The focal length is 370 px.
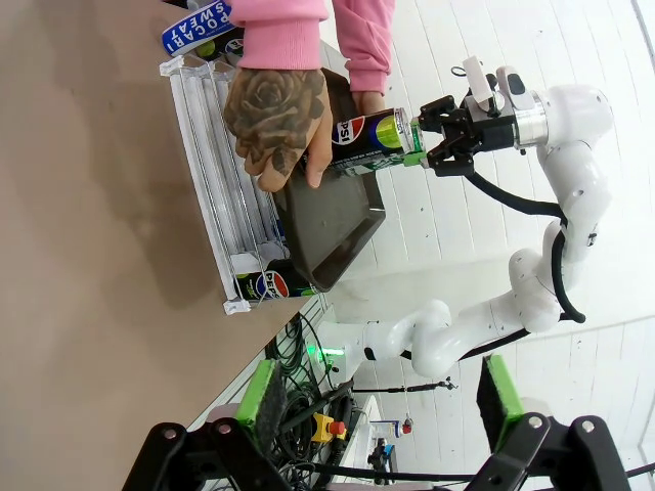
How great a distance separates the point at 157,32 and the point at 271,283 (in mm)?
408

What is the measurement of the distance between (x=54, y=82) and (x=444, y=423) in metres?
2.616

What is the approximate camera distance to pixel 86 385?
11.85 inches

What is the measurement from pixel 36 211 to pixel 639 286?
252.6 cm

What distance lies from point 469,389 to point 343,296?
1.009 m

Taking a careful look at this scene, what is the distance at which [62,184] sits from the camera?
0.306 meters

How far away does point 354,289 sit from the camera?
2.272m

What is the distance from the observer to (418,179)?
6.433 feet

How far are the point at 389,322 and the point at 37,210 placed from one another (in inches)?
36.18

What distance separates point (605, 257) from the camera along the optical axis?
1.672m

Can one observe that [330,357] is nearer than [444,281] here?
Yes

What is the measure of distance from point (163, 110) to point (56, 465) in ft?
1.473

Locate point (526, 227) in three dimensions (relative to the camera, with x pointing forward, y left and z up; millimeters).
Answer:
(1809, -1091, 118)

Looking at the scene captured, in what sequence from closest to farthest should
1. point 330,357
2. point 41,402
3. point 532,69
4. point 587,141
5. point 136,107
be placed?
point 41,402, point 136,107, point 587,141, point 330,357, point 532,69

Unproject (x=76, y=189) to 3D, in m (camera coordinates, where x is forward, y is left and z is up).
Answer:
(0.321, 0.259, 0.062)

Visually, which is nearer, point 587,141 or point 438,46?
point 587,141

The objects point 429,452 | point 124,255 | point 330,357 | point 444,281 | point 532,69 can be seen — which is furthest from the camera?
point 429,452

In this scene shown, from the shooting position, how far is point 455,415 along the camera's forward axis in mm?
2189

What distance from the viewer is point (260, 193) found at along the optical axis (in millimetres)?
647

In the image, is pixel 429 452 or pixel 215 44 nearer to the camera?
pixel 215 44

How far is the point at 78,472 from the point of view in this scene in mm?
261

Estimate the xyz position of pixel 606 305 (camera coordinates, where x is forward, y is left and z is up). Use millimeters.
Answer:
(1729, -1659, -331)

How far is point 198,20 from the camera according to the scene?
41.8 centimetres
